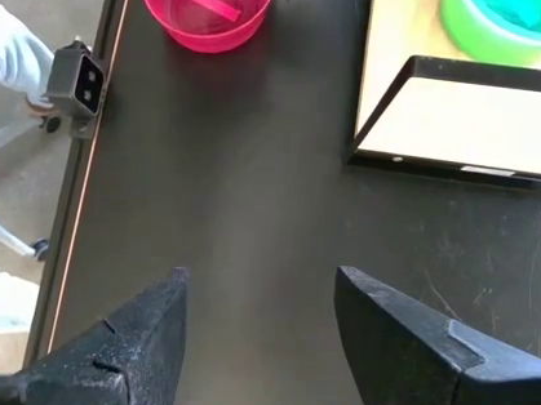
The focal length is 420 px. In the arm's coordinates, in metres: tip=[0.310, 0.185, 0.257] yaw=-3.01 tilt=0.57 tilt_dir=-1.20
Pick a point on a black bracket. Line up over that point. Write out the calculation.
Black bracket: at (466, 169)
Where the gripper would land: (290, 300)
Error right in the picture ≈ 0.143 m
Error up in the picture ≈ 0.101 m
Picture right, in the arm's axes = (cos(yaw), sin(yaw)) = (cos(-3.01), sin(-3.01)) = (-0.991, -0.131)
Picture up, in the arm's axes = (-sin(yaw), cos(yaw)) = (0.131, -0.991)
Move = error right × picture right + error up × picture up = 0.143 × (-0.991, -0.131) + 0.101 × (0.131, -0.991) = (-0.128, -0.119) m
Goal = tip + move = (0.310, 0.185) + (-0.128, -0.119) = (0.182, 0.066) m
Distance to move = √((-0.128)² + (-0.119)²) = 0.175 m
Already lined up (within 0.02 m)? 0.175 ≥ 0.02, so no
